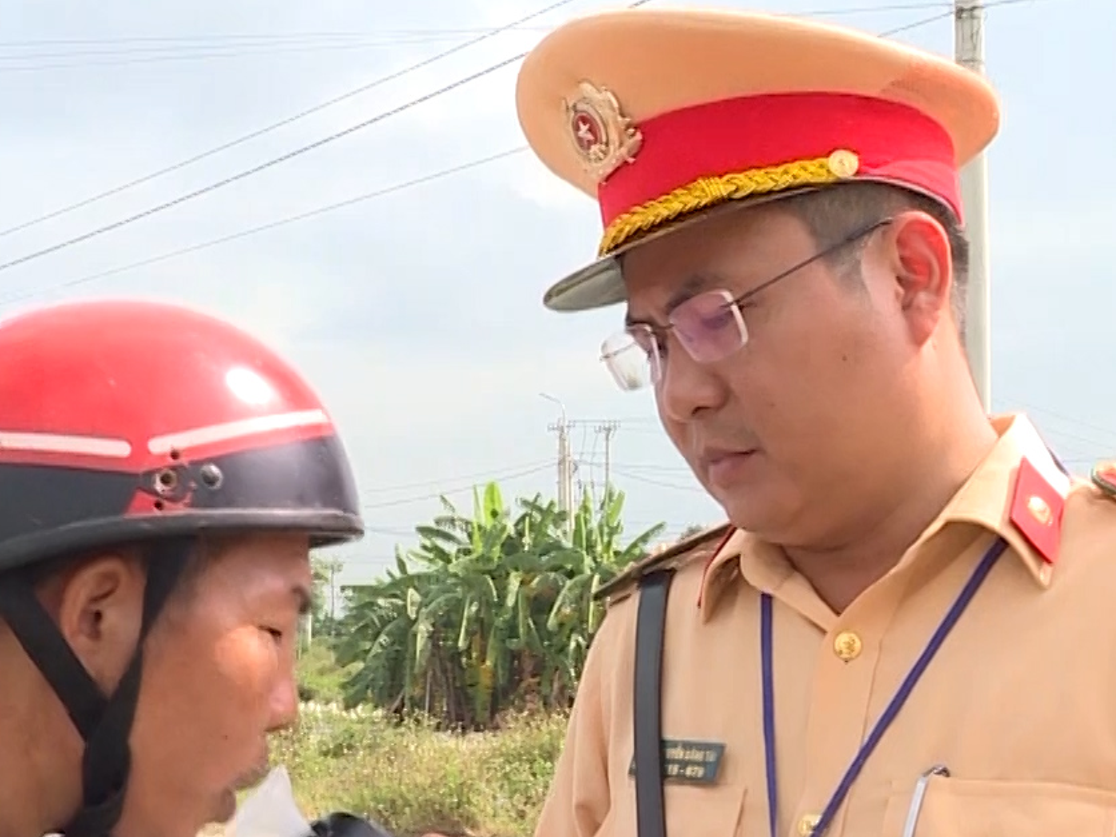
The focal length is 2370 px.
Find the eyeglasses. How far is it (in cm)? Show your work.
Position in the image: (702, 325)
Edge pixels: (612, 373), (892, 222)
Apparent size = √((892 − 612)² + (373 − 222)²) = 318 px
True size ≈ 17.5 cm
Depth = focal length × true size ÷ apparent size = 2370 × 17.5 ÷ 318 = 130.4 cm
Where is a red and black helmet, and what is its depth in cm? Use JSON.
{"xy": [90, 483], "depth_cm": 110.7}
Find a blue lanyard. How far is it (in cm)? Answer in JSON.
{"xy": [861, 754], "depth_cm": 123.9}
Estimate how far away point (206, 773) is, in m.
1.158
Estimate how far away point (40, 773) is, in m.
1.140
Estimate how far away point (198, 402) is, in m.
1.133
